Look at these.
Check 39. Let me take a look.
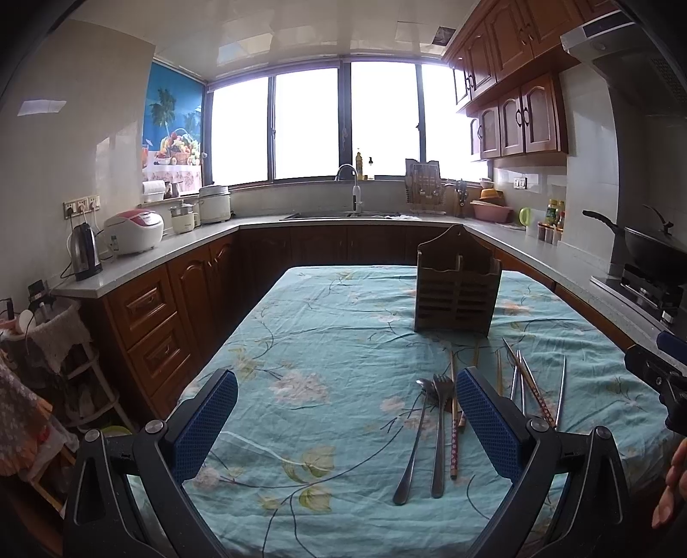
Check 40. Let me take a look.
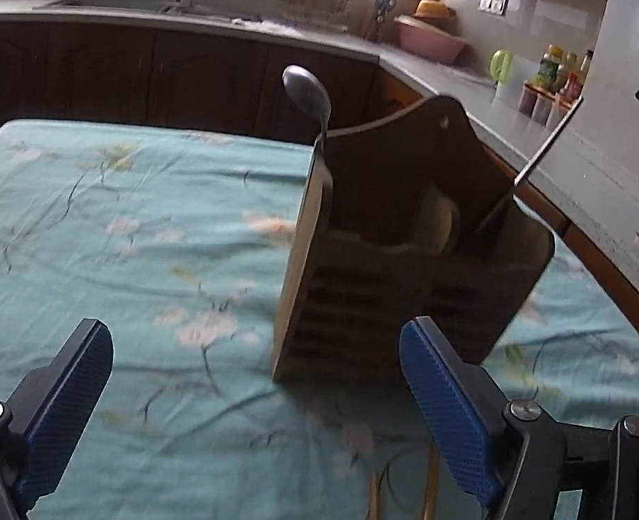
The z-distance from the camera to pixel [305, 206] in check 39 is one hundred ninety-three centimetres.
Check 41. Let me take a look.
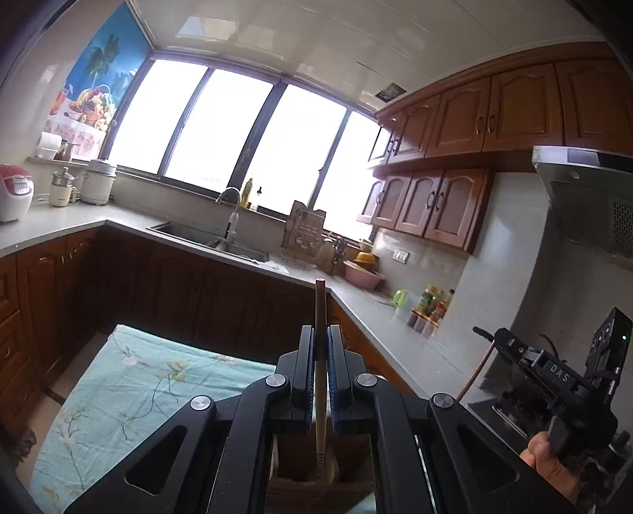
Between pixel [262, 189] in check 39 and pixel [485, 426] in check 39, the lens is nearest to pixel [485, 426] in check 39.
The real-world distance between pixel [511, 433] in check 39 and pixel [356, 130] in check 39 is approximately two hundred twenty-three centimetres.
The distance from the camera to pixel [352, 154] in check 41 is one hundred ninety-three centimetres.
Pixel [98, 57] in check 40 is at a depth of ninety-eight centimetres.
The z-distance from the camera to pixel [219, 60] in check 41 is one hundred forty-five centimetres.
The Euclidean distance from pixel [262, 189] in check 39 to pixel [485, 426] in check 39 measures two hundred twelve centimetres.
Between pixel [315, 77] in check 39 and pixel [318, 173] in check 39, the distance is ninety centimetres.
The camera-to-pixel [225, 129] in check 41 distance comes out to one hundred sixty-seven centimetres.
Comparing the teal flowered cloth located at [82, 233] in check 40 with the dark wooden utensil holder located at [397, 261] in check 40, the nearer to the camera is the dark wooden utensil holder.
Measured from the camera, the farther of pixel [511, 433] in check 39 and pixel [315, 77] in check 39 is pixel [315, 77] in check 39.
